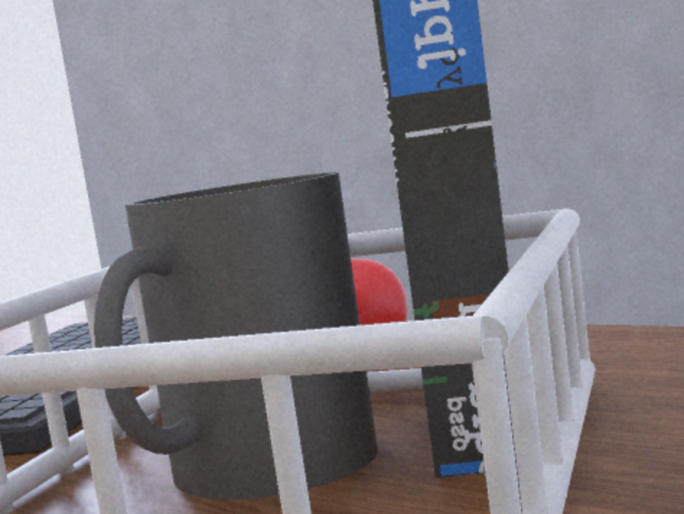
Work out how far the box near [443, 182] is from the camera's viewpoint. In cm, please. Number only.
37.2
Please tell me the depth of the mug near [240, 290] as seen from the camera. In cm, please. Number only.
38.1
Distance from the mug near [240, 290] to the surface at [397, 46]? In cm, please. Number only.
10.2
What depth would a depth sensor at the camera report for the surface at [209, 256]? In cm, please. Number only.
38.0
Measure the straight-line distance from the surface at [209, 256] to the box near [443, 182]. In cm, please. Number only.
8.8
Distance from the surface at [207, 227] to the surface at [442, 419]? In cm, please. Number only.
11.0
